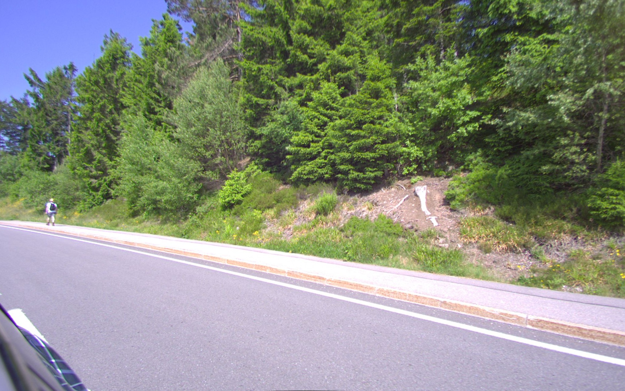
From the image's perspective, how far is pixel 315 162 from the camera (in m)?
12.5

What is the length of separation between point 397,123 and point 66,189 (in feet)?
106

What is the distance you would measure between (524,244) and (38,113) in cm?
5249

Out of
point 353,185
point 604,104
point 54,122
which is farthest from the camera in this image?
point 54,122

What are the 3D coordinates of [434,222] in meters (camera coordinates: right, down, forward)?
(3.36, 0.72, 8.59)

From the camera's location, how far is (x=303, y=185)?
12.2m

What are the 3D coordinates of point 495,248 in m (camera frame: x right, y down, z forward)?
(4.18, 1.16, 7.22)

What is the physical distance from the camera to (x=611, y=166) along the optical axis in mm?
6648

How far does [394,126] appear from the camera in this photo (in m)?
10.4

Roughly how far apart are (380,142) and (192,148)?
10.8 metres

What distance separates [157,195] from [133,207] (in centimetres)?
725

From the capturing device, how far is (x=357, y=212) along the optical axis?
1018cm

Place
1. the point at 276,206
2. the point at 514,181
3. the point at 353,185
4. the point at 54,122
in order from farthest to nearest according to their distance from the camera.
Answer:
1. the point at 54,122
2. the point at 276,206
3. the point at 353,185
4. the point at 514,181

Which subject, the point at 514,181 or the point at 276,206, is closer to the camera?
the point at 514,181

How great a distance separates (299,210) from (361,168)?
2616 millimetres

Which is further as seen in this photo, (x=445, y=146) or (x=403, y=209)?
(x=445, y=146)

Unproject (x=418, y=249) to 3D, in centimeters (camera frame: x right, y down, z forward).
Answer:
(264, 128, 776)

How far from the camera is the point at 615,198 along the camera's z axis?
6.34 meters

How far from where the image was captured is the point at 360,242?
8.56 metres

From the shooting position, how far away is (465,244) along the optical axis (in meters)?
7.62

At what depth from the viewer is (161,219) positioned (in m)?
17.3

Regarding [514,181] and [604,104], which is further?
[514,181]

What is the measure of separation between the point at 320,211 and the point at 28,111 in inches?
1932
